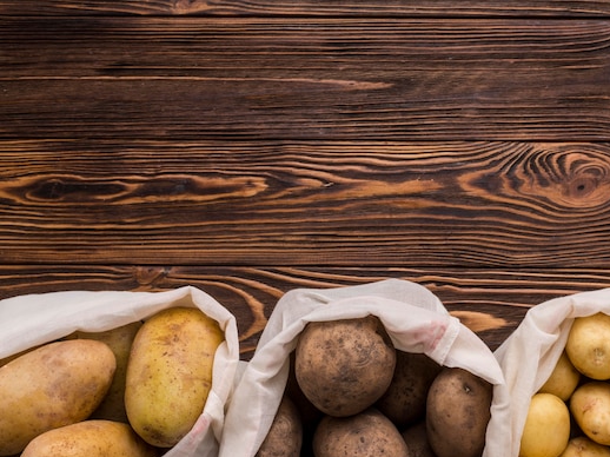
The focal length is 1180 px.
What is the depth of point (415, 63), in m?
1.06
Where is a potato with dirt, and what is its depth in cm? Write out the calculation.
Location: (344, 364)
Endpoints: (302, 389), (389, 338)
Span in pixels = √((389 − 302)² + (389 − 338)²) = 101 px
True span ≈ 7.3 cm
Depth = focal length × true span / span in pixels = 1180 × 7.3 / 101 = 85.3 cm
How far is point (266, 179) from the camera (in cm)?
105.3
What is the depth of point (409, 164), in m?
1.05
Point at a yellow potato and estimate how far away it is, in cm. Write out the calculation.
Location: (171, 373)
Endpoints: (151, 443), (189, 308)
Span in pixels = √((189 − 151)² + (443 − 308)²) = 140 px
True span ≈ 10.2 cm
Depth = focal length × true span / span in pixels = 1180 × 10.2 / 140 = 86.0 cm
